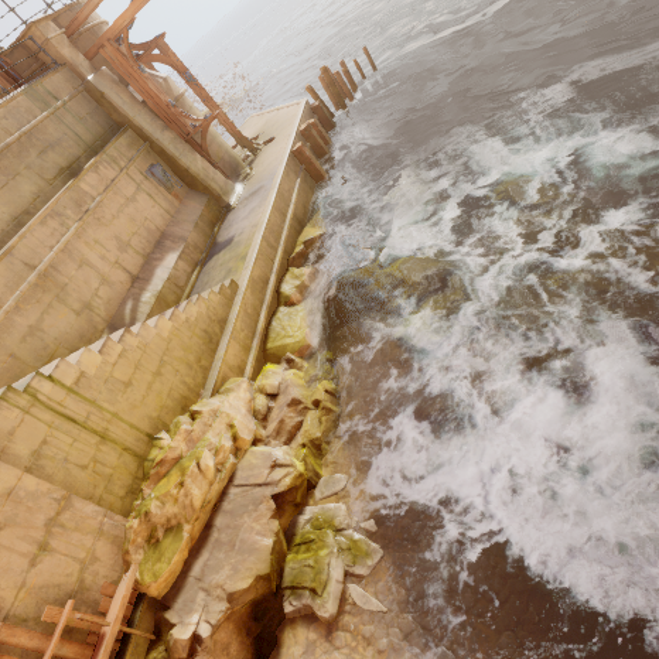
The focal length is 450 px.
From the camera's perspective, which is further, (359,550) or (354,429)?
(354,429)

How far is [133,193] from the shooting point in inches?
483

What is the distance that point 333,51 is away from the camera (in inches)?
1290

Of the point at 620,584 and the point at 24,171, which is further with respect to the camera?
the point at 24,171

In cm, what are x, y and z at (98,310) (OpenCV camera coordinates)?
(-526, -47, 1024)

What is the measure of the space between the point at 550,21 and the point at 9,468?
18930 millimetres

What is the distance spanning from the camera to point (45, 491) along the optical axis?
19.0 feet

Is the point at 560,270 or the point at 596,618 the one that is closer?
the point at 596,618

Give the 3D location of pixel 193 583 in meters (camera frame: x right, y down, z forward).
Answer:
(-1.85, 3.40, 6.42)

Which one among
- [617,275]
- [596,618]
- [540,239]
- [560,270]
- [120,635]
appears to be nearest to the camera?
[596,618]

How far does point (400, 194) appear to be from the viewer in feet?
44.7

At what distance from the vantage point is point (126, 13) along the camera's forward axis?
38.8ft

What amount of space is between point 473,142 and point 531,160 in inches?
131

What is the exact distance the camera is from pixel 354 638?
234 inches

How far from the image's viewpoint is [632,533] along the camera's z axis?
5.26 meters

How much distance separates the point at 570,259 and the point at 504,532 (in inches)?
179

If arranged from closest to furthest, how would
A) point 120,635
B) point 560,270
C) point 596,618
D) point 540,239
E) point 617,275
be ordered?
point 596,618 < point 120,635 < point 617,275 < point 560,270 < point 540,239

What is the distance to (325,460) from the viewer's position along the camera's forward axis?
7.79 meters

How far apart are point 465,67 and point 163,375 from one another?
1599 cm

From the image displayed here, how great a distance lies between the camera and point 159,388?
7.73 metres

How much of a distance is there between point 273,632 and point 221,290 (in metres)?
6.25

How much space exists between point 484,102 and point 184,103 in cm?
1010

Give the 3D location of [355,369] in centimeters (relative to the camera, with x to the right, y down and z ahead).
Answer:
(52, 77, 913)
